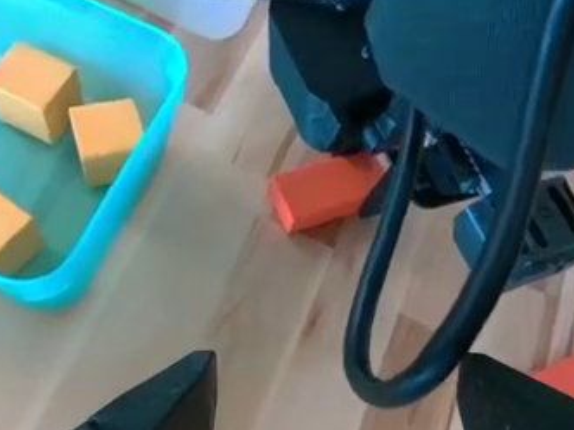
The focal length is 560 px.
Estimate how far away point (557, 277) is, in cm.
32.5
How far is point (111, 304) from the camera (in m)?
0.263
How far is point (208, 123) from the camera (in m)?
0.308
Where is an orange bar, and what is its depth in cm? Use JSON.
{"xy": [317, 192], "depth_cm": 29.1}
